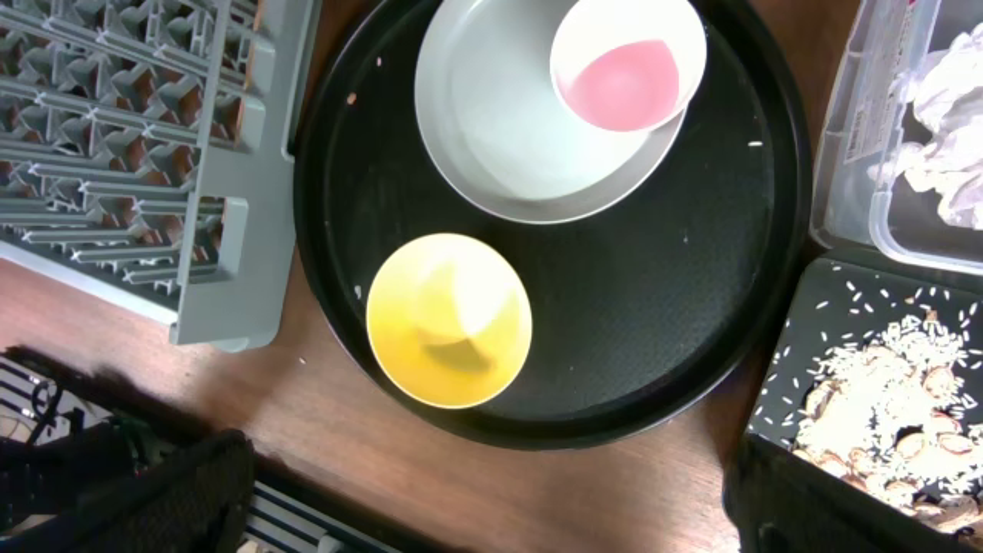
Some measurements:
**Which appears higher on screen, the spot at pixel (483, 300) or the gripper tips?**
The spot at pixel (483, 300) is higher in the photo.

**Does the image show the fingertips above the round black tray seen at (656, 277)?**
No.

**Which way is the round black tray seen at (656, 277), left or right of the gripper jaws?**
With respect to the fingers, the round black tray seen at (656, 277) is located on the right.

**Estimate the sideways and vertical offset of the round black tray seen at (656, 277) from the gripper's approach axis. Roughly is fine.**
The alignment correction needed for the round black tray seen at (656, 277) in the gripper's own frame is 12cm right and 7cm down.

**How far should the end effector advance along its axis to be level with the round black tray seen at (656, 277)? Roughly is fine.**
The approach-axis offset between the TCP and the round black tray seen at (656, 277) is 24cm.

